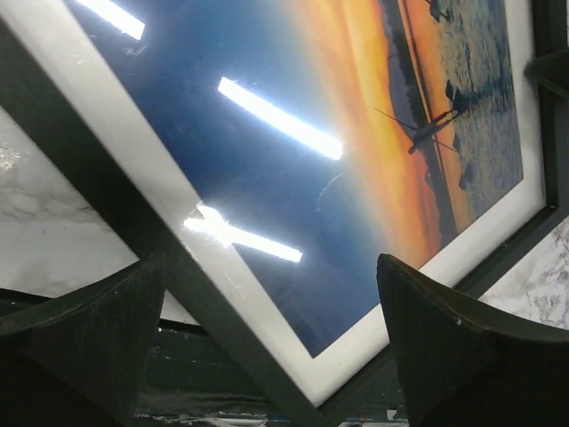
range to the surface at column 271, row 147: 0.20 m.
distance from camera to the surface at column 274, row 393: 0.27 m.
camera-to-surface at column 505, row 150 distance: 0.30 m.
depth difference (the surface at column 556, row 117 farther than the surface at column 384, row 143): 0.07 m.
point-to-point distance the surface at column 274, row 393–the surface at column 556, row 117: 0.34 m.
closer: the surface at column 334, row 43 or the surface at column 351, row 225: The surface at column 334, row 43.
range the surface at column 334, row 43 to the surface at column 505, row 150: 0.19 m.
